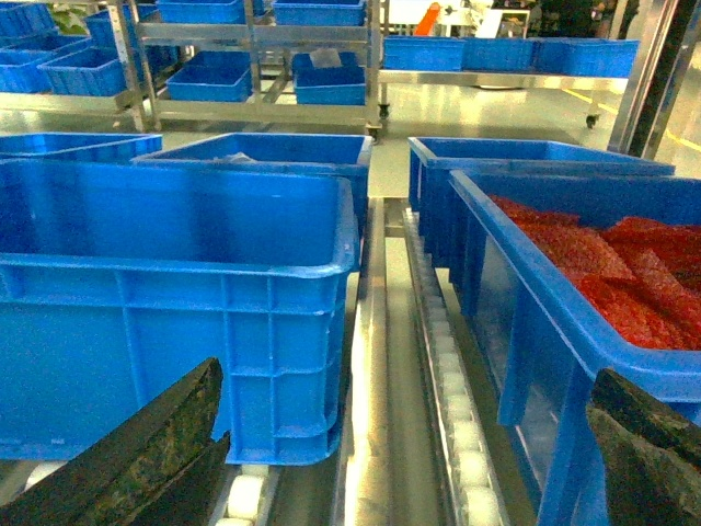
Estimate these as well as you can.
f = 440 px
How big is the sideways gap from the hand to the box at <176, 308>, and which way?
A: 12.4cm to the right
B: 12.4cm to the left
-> B
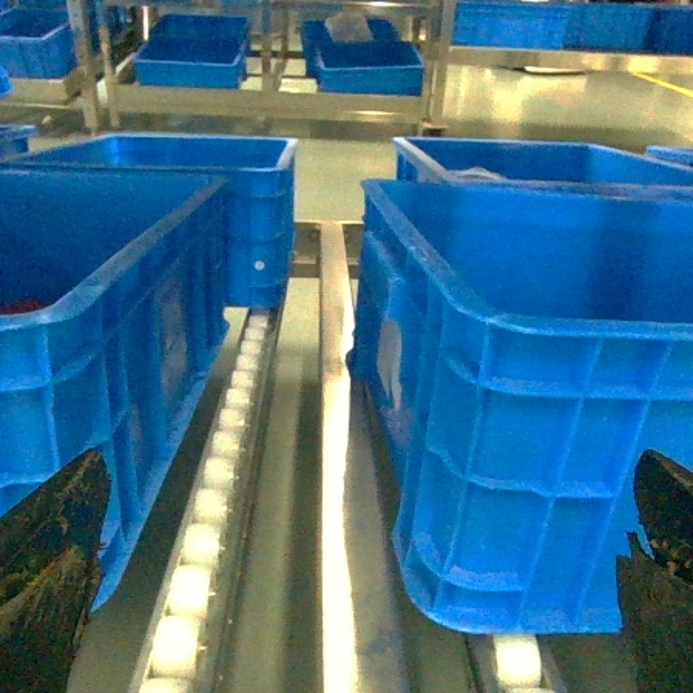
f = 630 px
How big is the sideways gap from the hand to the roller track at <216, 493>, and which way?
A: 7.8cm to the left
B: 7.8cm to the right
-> A
